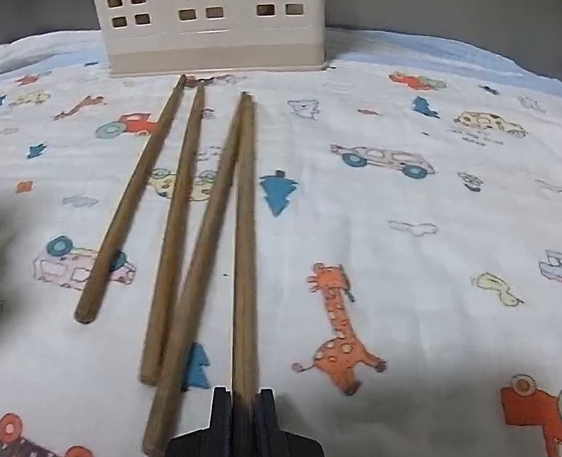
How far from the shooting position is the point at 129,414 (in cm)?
11.9

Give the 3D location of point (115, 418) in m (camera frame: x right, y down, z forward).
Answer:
(-0.051, 0.058, 0.118)

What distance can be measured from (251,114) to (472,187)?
0.447 ft

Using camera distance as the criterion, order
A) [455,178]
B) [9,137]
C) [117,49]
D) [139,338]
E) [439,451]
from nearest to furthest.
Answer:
[439,451] < [139,338] < [455,178] < [9,137] < [117,49]

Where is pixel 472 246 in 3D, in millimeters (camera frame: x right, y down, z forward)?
(84, 5, 177)

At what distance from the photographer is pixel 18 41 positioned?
1.362ft

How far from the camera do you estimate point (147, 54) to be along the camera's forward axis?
337 millimetres

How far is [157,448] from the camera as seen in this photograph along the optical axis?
110 millimetres

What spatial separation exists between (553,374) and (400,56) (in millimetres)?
325

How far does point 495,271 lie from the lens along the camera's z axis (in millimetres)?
166

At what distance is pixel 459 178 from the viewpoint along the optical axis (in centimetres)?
21.9

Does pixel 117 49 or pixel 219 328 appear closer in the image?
pixel 219 328

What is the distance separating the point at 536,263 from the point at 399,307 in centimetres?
7.5

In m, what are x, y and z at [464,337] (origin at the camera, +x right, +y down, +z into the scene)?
(0.066, 0.036, 0.141)

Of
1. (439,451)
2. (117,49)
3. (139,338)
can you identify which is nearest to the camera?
(439,451)

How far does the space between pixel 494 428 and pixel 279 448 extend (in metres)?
0.076

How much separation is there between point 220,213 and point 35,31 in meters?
0.427

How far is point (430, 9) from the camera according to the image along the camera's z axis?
0.388m

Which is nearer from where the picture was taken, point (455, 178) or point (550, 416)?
point (550, 416)

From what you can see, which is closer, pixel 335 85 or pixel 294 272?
pixel 294 272

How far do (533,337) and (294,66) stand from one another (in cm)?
27.4

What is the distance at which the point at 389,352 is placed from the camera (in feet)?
0.450

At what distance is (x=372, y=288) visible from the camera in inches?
6.25
